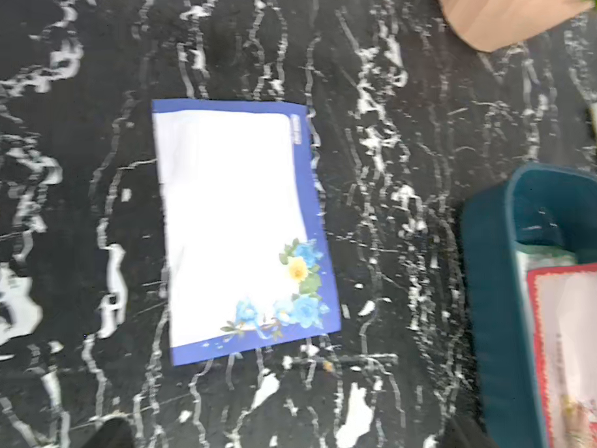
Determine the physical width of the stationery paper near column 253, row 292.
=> Something like 116 millimetres.
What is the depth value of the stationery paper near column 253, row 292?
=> I'd estimate 297 millimetres.
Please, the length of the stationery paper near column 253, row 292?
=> 164 millimetres end to end.
